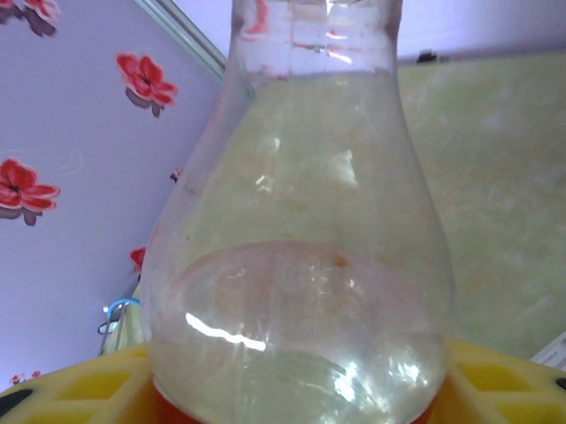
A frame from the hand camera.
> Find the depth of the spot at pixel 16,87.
about 49.1 centimetres
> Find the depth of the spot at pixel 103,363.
about 7.3 centimetres
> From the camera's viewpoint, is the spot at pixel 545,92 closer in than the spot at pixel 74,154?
yes
